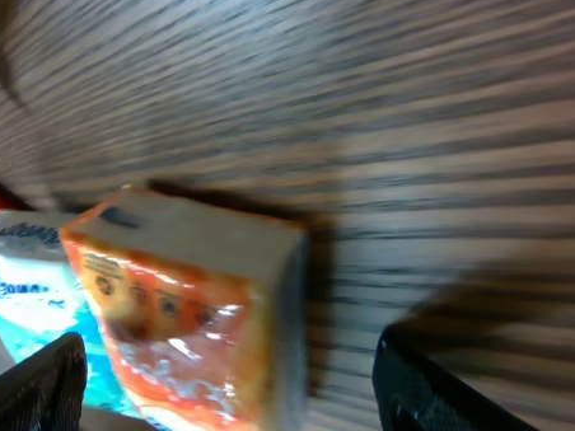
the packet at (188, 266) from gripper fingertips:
1.2 in
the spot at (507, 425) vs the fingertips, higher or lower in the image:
lower
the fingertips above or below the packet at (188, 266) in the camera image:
below
